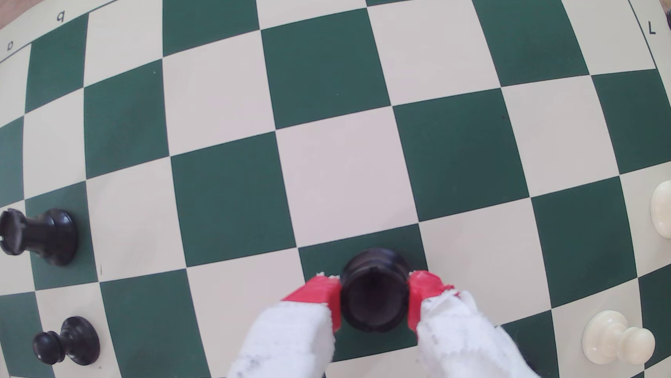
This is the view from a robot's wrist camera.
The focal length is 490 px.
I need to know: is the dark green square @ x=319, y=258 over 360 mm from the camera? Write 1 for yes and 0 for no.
0

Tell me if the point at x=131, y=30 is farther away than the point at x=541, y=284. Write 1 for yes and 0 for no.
1

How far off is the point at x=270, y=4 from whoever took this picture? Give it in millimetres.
157

